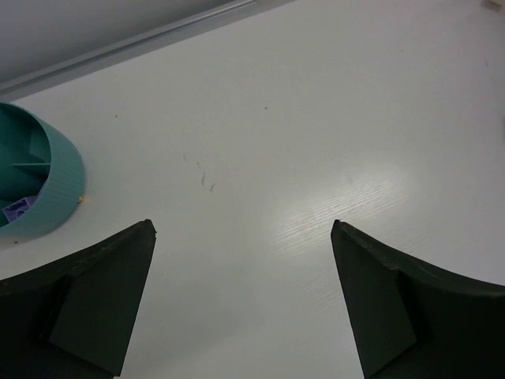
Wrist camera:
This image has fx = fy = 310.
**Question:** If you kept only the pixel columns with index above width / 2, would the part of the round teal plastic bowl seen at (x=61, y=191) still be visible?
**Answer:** no

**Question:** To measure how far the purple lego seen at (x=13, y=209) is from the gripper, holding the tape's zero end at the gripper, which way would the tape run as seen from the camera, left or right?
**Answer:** left

